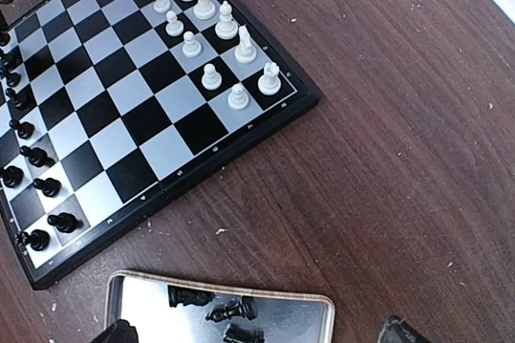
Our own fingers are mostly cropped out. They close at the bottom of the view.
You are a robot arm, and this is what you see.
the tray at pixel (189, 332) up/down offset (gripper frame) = down by 11.5 centimetres
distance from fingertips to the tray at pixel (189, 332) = 15.2 centimetres
